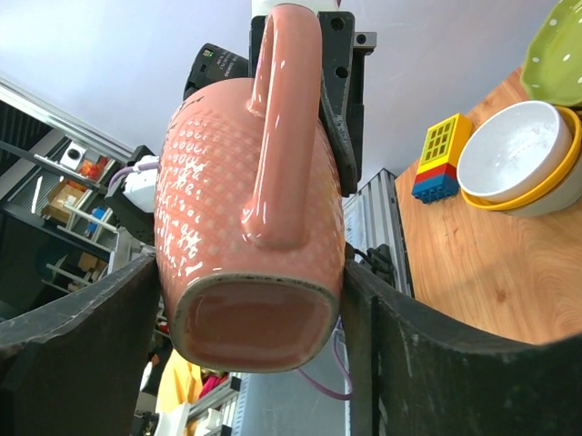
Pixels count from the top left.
Q1. From the camera's viewpoint, does the white bowl at pixel (519, 150) sit closer or farther than the handle at pixel (283, 127)?
A1. farther

Q2. Compared with the white bowl at pixel (519, 150), is the handle at pixel (283, 127) further right or left in the photo?
A2. left

Q3. How should the white bowl at pixel (519, 150) be displaced, using the camera's left/right, up/down and forward/back directions, so that it sits where the yellow bowl at pixel (559, 174) is?
A3. right 1 mm, down 31 mm and back 54 mm

